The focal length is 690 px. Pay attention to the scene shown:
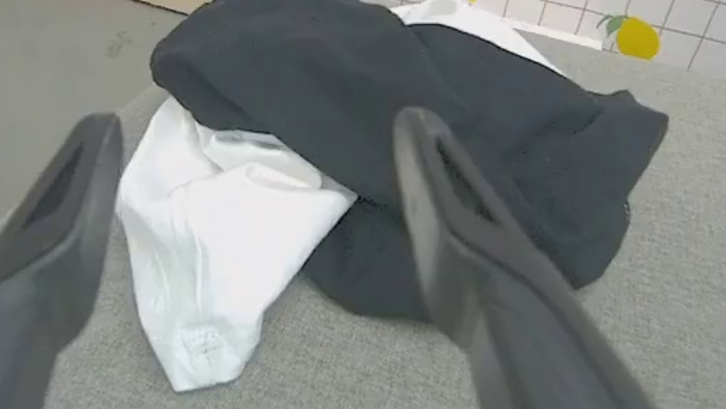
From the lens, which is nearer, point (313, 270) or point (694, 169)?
point (313, 270)

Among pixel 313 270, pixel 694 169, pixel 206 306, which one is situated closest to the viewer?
pixel 206 306

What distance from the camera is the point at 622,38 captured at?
100.6cm

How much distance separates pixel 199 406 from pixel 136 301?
0.05m

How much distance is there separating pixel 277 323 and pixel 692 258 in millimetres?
188

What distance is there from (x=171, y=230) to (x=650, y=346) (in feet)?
0.62

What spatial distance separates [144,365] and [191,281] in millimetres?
36

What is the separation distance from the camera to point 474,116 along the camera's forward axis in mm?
288

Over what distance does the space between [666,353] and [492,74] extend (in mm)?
125

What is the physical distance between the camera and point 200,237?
27.1cm

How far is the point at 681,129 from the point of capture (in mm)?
436

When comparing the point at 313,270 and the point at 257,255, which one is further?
the point at 313,270

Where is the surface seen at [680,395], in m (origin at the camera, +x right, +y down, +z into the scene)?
(0.112, 0.067, 0.288)

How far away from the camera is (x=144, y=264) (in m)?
0.28

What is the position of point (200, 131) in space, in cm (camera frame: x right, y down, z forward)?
(-7.6, -3.3, 31.9)

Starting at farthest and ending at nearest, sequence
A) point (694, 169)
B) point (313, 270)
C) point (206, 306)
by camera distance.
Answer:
point (694, 169) > point (313, 270) > point (206, 306)

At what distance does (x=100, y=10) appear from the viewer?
1205 mm

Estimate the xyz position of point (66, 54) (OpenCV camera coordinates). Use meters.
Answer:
(-0.495, -0.247, 1.086)

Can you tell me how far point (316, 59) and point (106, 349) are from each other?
147 mm

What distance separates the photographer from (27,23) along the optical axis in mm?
1137

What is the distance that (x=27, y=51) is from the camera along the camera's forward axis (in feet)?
3.54

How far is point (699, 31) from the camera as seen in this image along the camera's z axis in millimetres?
975

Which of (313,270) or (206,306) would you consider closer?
(206,306)
